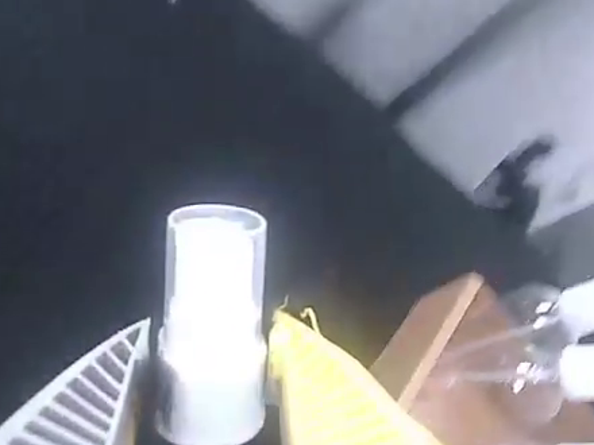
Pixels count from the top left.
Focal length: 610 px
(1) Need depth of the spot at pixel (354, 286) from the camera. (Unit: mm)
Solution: Approximately 389 millimeters.
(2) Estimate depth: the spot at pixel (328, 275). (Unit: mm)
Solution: Estimated at 381 millimeters.
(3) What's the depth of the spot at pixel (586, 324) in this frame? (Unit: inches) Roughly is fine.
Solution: That's 12 inches.
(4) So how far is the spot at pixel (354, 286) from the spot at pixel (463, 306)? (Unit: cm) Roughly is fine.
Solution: Around 7 centimeters.
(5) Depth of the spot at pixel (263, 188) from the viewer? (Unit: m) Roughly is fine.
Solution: Estimated at 0.38 meters.
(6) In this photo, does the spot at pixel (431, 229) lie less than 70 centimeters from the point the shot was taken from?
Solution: yes
